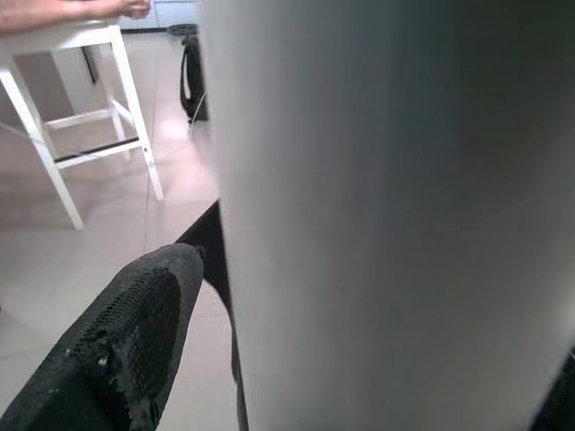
Q1. Say the depth of the spot at pixel x=164, y=311.
A1. approx. 72 millimeters

Q2. What's the camera's distance to the spot at pixel x=126, y=352?
A2. approx. 62 millimeters

Q3. What depth does the camera see the spot at pixel x=318, y=74 at?
A3. approx. 61 millimeters

Q4. Estimate the camera's range to the spot at pixel x=360, y=110.
A4. approx. 61 millimeters

